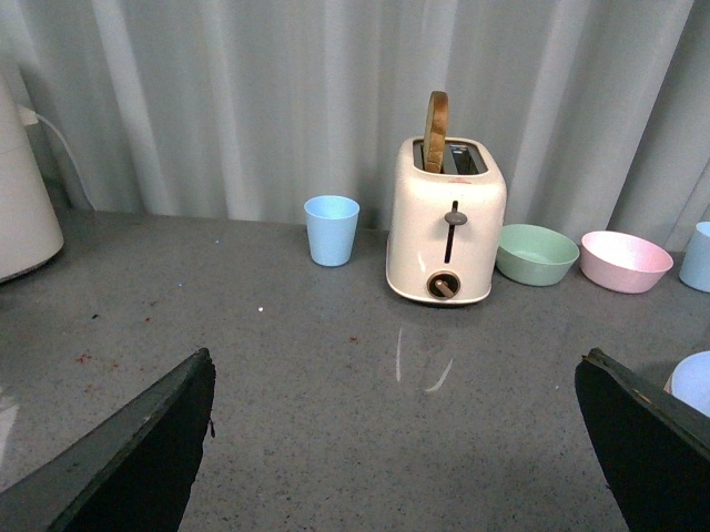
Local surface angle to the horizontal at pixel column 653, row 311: 0 deg
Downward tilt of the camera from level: 30 deg
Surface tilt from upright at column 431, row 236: 3 deg
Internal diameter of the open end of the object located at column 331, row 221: 7.4 cm
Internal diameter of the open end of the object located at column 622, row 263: 12.0 cm
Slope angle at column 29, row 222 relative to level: 87 deg
